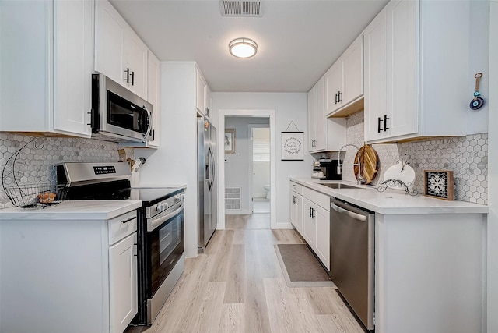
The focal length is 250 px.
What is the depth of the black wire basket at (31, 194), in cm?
152.7
